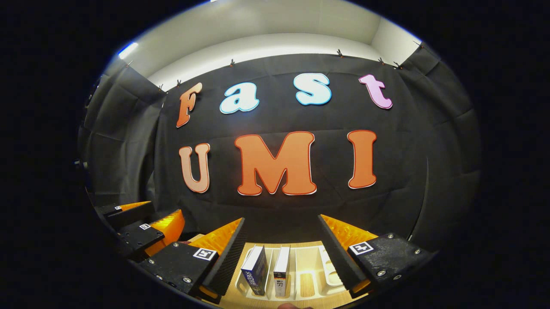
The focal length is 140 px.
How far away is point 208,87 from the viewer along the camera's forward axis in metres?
0.61

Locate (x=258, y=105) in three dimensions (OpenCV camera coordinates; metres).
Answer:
(-0.061, -0.308, 0.560)

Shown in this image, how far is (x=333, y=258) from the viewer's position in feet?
0.25

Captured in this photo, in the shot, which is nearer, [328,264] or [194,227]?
[328,264]

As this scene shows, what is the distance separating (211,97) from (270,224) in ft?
2.52

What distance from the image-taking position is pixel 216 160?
23.38 inches

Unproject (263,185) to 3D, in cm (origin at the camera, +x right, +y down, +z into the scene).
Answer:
(-3.7, 7.7, 56.2)

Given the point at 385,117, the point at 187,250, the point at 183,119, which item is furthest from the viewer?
the point at 183,119

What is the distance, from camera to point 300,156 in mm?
530

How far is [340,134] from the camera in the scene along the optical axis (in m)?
0.52

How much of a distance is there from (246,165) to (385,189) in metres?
0.68

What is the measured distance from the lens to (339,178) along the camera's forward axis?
534 millimetres

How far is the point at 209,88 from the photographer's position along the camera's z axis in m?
0.61

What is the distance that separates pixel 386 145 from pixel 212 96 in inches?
36.00

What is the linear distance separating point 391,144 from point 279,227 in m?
0.71

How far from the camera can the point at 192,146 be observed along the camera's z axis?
0.63 meters

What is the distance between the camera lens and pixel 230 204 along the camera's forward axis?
60.6 centimetres

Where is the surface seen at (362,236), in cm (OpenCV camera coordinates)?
(6.9, 6.1, 8.1)

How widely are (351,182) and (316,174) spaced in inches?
6.63

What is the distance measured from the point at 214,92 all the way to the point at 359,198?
93.1 centimetres

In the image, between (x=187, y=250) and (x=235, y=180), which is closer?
(x=187, y=250)

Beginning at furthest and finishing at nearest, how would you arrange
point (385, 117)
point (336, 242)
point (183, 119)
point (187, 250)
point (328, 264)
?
point (183, 119) > point (385, 117) > point (328, 264) > point (336, 242) > point (187, 250)

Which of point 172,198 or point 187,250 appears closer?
point 187,250
